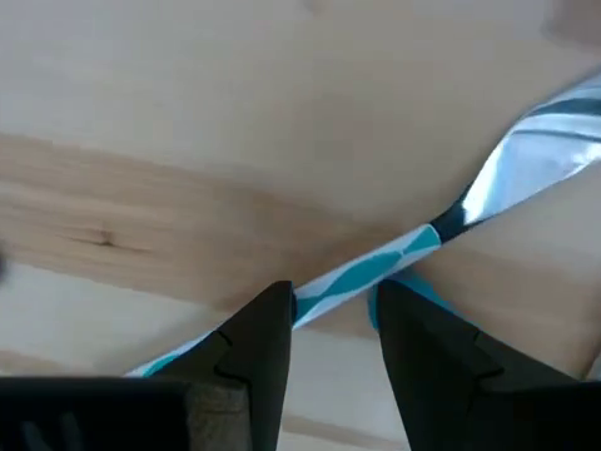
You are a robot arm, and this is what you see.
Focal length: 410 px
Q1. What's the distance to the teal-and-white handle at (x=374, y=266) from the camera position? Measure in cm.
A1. The camera is 10cm from the teal-and-white handle at (x=374, y=266).

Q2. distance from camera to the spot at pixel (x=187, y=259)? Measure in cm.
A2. It's 11cm away.

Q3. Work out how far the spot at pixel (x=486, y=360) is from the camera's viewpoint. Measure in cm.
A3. The spot at pixel (x=486, y=360) sits about 6cm away.

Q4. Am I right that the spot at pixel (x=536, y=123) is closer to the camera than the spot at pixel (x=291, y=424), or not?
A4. Yes.

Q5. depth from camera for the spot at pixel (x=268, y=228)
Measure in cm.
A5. Its depth is about 11cm.

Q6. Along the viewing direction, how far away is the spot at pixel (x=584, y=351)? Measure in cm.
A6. The spot at pixel (x=584, y=351) sits about 12cm away.

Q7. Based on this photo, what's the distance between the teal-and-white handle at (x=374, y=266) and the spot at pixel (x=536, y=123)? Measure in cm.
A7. Best guess: 5cm.

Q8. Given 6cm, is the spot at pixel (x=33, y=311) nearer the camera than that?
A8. No.

